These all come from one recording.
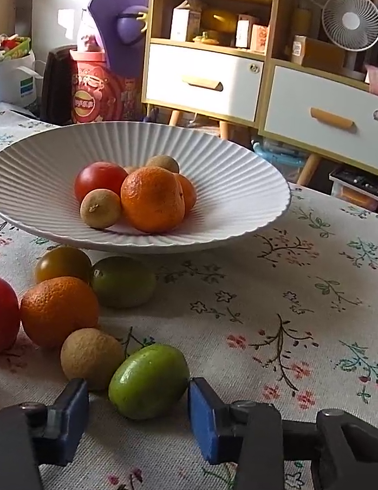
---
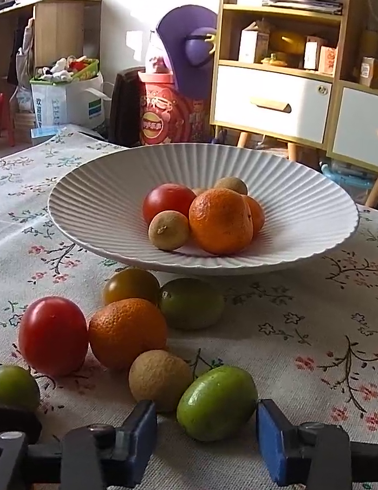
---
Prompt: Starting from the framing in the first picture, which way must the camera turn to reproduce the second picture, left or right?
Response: Left

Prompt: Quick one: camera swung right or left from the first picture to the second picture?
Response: Left

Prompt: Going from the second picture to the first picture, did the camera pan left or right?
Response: Right

